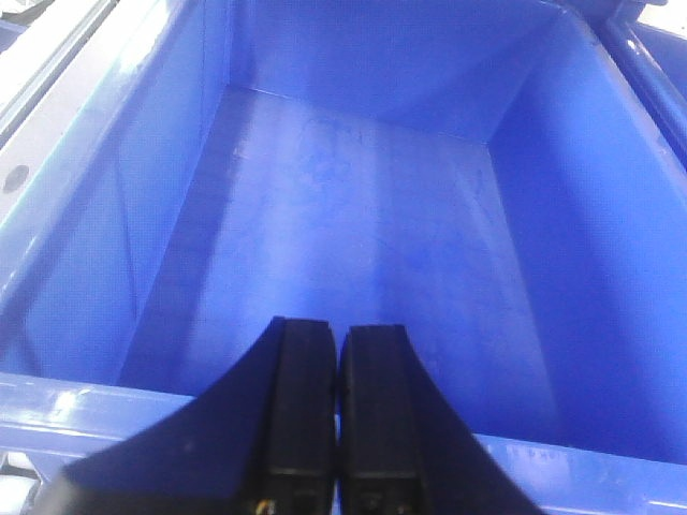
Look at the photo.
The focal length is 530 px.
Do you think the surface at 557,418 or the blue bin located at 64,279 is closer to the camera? blue bin located at 64,279
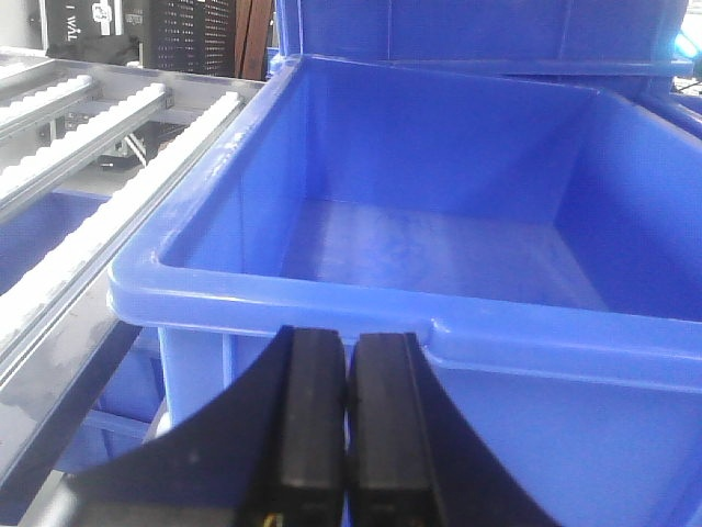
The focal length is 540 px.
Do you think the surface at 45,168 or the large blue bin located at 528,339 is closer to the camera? large blue bin located at 528,339
